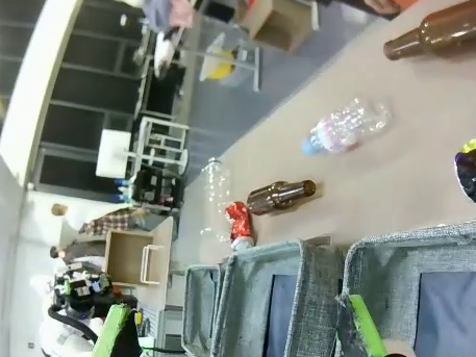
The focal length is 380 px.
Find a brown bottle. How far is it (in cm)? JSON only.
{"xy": [279, 195], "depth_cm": 65.8}
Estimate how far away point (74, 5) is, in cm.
402.9
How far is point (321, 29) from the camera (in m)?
2.361
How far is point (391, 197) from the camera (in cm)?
44.4
